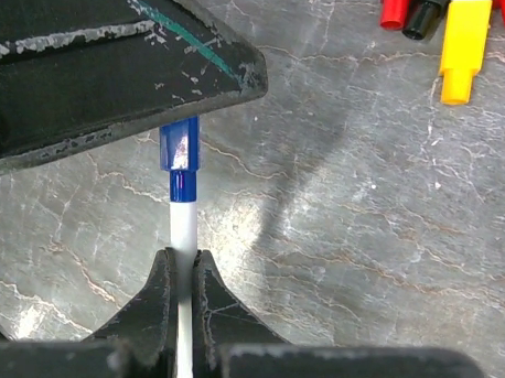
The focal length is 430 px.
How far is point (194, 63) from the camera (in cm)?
10.9
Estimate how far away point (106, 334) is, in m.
0.078
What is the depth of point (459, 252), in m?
0.161
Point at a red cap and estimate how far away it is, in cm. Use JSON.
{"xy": [395, 0], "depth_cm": 16.1}
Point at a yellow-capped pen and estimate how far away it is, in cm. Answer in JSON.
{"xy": [471, 4], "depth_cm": 14.9}
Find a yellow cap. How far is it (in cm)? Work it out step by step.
Pixel: (455, 79)
Endpoints: (457, 69), (457, 104)
Size in the image = 104 - 69 = 35 px
True size ≈ 1.2 cm
Depth = focal length × true size / size in the image = 430 × 1.2 / 35 = 14.7 cm
